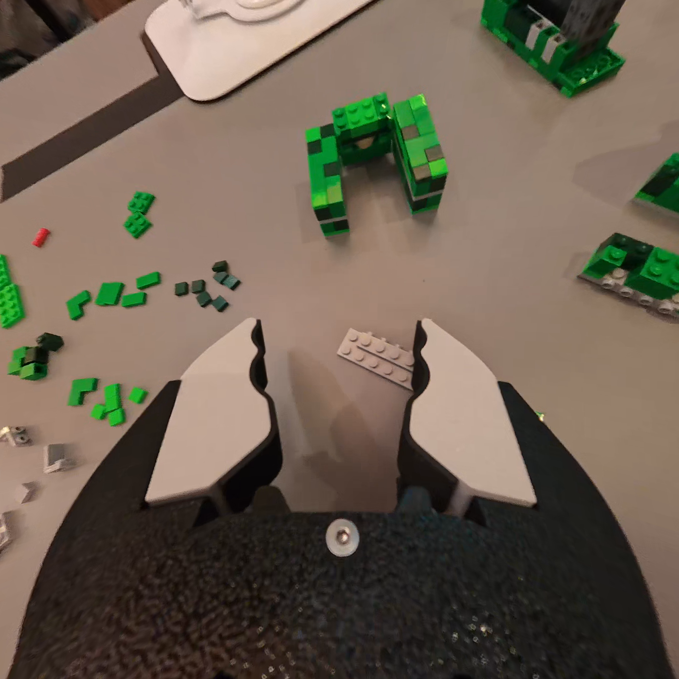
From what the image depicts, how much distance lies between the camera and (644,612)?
45 millimetres

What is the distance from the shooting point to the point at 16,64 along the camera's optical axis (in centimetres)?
152.0

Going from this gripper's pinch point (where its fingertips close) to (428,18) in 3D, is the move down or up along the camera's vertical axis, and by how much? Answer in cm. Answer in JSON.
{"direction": "up", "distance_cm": 23.5}

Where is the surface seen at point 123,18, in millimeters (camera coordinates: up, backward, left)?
(339, -301, 228)

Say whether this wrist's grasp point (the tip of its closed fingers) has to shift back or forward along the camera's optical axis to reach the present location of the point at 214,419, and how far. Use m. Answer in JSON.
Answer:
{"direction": "back", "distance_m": 0.068}

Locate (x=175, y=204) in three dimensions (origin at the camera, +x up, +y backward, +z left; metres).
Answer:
(0.100, -0.211, 0.121)

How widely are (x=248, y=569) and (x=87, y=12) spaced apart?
10.043 ft

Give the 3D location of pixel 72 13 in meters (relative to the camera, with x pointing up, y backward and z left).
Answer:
(2.033, -1.778, 1.667)

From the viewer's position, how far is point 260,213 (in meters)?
0.193

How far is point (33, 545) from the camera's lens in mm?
156

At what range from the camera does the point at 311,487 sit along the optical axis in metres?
0.140

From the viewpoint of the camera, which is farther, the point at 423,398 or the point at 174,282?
the point at 174,282

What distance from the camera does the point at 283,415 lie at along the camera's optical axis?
0.152 metres

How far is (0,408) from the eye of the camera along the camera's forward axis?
0.187 m

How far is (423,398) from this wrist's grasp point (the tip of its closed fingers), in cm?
7.1

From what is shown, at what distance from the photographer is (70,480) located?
0.163 m

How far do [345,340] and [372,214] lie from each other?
0.083 m

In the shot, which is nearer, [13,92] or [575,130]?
[575,130]

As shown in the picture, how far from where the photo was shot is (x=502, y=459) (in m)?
0.067

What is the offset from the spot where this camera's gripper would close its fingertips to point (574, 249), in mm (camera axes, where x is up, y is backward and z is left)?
(38, -4, -122)

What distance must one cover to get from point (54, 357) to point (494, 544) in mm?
260

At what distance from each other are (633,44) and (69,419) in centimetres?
41.8

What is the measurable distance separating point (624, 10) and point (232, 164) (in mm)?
278

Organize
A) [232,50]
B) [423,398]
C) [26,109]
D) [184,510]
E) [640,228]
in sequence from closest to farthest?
[184,510] → [423,398] → [640,228] → [232,50] → [26,109]

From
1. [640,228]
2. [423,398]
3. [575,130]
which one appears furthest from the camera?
[575,130]

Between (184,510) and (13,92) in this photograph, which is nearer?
(184,510)

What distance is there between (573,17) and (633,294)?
160 millimetres
